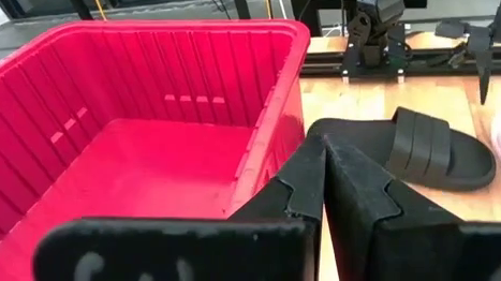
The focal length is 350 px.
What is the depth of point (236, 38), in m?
0.529
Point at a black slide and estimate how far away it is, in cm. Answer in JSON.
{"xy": [431, 156], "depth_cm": 45.5}
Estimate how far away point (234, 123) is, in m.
0.632
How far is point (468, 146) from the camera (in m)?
0.493
